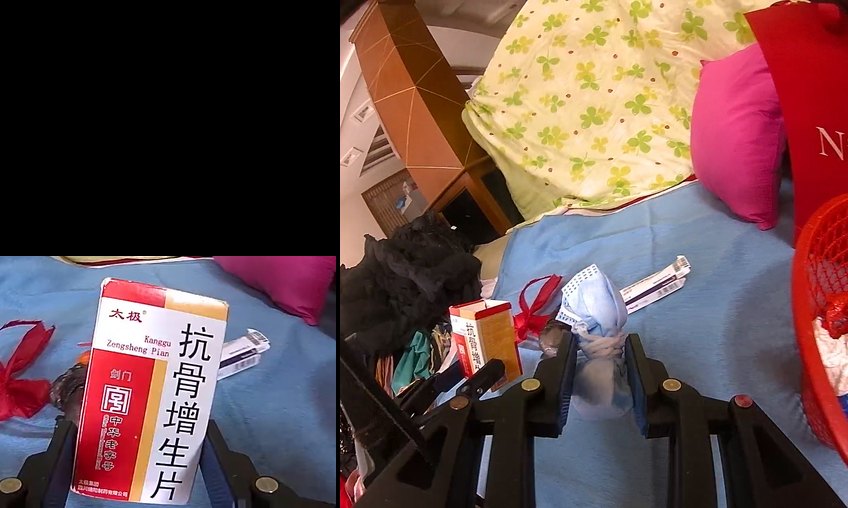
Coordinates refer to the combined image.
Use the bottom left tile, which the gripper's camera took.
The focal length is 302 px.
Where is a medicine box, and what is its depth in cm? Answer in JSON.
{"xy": [153, 391], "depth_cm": 10.3}
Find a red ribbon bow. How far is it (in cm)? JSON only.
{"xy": [9, 379], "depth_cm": 32.5}
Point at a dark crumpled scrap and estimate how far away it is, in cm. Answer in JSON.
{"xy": [68, 391], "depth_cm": 28.6}
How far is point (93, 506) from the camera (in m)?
0.222
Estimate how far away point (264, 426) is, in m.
0.281
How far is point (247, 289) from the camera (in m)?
0.580
